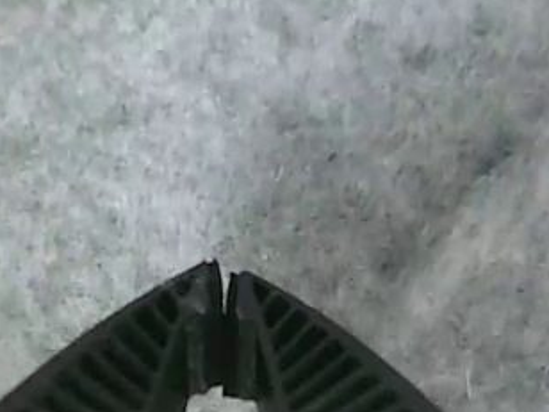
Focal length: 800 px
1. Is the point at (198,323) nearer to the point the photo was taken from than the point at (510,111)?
Yep
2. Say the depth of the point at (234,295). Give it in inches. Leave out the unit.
5
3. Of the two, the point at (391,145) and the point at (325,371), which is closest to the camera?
point at (325,371)
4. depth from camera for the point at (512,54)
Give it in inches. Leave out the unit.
6
